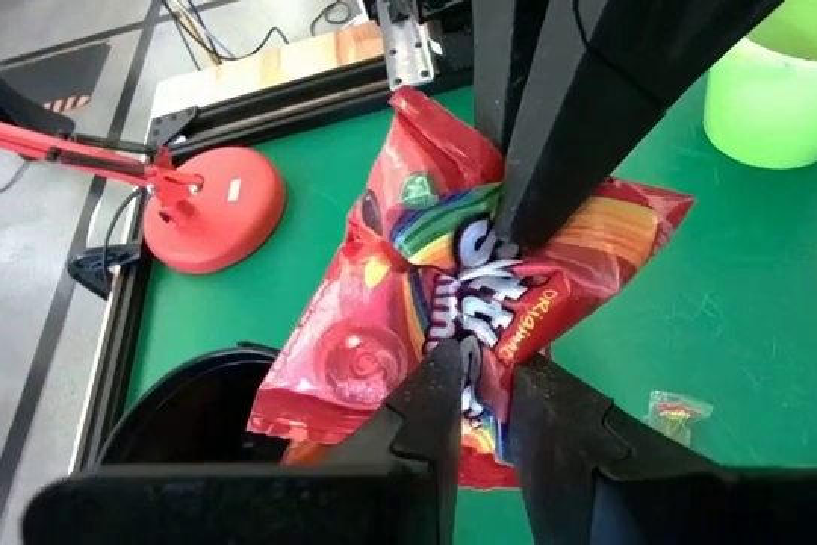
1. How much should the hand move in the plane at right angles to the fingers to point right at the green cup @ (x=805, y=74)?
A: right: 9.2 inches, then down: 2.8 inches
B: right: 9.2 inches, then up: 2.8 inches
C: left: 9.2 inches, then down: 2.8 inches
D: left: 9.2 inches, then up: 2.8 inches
B
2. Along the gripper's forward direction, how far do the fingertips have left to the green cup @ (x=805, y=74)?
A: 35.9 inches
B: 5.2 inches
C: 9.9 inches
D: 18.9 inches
C
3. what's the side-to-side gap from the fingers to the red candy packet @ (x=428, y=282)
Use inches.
left: 0.5 inches
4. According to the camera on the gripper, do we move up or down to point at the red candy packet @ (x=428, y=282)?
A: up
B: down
A
